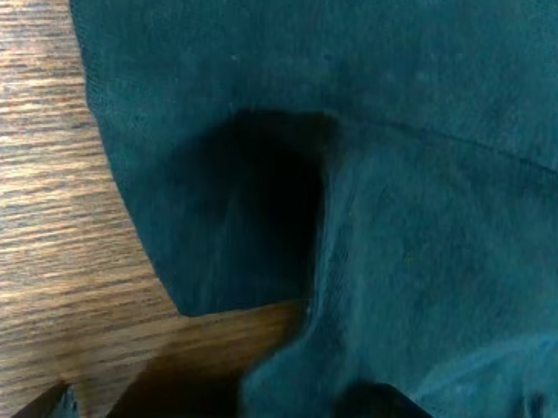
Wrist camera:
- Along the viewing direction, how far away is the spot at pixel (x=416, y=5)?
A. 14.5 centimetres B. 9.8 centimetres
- B
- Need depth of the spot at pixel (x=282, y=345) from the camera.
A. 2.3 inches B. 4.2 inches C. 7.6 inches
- B
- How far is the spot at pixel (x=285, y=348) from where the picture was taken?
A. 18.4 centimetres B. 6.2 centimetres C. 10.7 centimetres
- C
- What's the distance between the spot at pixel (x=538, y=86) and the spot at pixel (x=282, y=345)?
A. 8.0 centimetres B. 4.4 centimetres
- A
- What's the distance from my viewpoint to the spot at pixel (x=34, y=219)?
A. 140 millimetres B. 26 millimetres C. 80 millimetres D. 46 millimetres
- C
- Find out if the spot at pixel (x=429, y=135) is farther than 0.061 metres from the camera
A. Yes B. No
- A
